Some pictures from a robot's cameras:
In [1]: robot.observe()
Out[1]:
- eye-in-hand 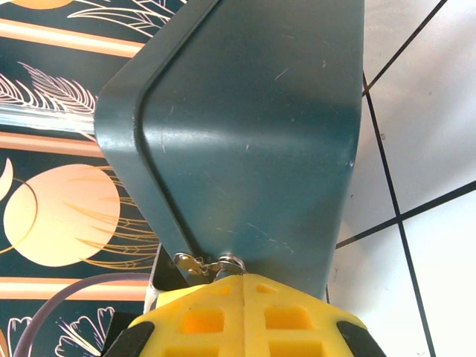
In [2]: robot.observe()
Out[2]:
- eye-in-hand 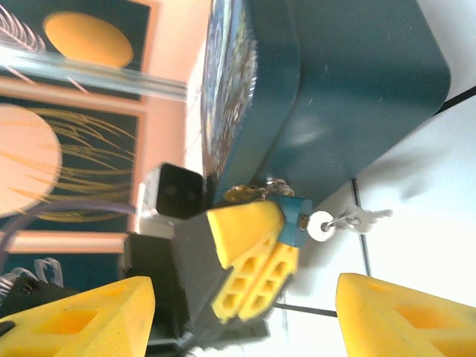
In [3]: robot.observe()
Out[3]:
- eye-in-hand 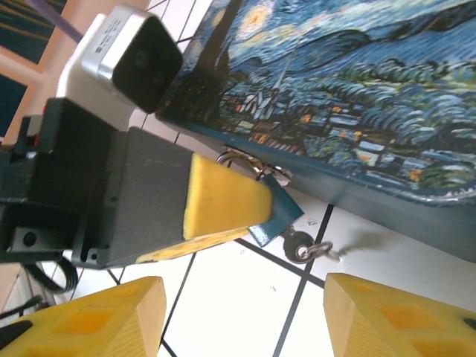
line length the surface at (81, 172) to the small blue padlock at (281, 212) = 0.09 metres
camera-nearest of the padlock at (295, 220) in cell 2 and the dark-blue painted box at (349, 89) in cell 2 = the dark-blue painted box
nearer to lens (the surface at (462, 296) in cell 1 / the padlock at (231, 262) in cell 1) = the padlock at (231, 262) in cell 1
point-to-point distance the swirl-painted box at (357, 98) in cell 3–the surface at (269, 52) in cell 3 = 0.05 metres
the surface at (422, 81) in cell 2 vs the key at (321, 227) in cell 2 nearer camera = the surface at (422, 81) in cell 2
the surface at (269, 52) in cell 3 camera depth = 0.12 metres
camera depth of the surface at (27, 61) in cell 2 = 0.68 metres
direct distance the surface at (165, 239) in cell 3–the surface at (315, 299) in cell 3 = 0.09 metres
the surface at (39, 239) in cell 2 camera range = 0.61 metres
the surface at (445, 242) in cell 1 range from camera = 0.14 metres
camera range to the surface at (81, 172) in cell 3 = 0.12 metres
